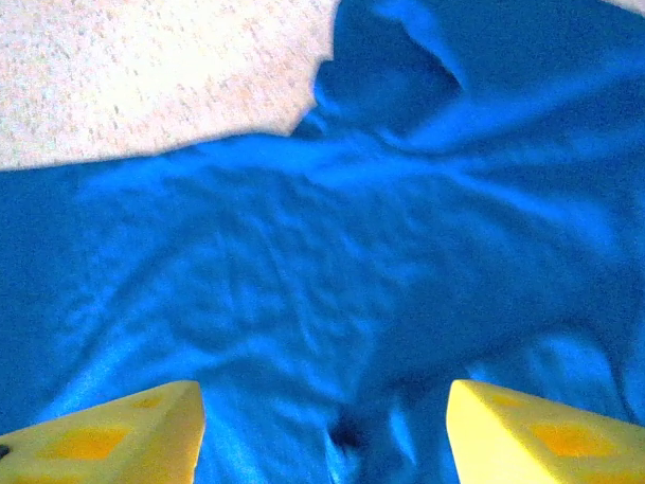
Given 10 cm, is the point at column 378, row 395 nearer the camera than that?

No.

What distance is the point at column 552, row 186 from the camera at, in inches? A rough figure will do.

About 9 in.

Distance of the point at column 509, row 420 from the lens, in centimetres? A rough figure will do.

About 7 cm.

